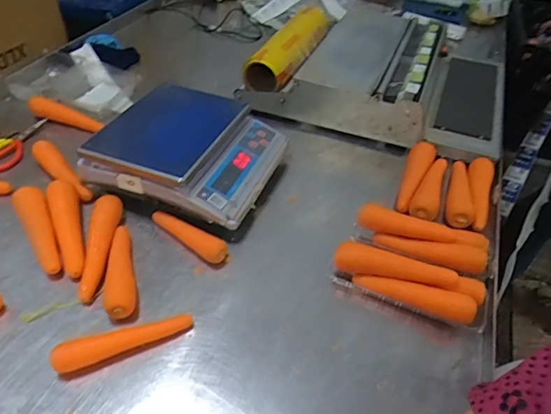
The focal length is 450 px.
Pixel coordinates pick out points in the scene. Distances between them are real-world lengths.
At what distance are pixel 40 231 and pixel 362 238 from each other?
539 mm

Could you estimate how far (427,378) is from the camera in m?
0.60

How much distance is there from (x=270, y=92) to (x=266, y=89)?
2.2 centimetres

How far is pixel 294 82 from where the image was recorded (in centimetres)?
100.4

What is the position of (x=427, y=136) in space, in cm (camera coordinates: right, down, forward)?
(33.1, -15.3, 97.5)

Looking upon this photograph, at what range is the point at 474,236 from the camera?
751mm

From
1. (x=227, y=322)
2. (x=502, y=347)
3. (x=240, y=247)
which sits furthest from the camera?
(x=502, y=347)

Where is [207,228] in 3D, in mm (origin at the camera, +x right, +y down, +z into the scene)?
(-118, 37, 775)

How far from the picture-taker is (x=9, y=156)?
0.90 m

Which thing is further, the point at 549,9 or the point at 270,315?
the point at 549,9

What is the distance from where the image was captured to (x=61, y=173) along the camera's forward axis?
841 mm

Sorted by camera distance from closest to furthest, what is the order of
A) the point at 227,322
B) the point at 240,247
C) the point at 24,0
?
the point at 227,322, the point at 240,247, the point at 24,0

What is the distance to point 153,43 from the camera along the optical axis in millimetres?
1661

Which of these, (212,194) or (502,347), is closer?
(212,194)

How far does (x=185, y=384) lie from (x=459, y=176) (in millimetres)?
664

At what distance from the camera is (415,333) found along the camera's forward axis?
0.66 m

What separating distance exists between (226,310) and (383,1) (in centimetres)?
172.2

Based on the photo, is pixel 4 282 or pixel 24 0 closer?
pixel 4 282

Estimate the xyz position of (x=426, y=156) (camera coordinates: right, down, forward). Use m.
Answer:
(0.321, -0.108, 0.951)

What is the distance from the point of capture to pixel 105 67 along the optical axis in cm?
115.8

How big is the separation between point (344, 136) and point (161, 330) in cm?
62.4

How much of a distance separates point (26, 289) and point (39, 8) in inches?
30.66

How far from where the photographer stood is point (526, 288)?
186.8 cm
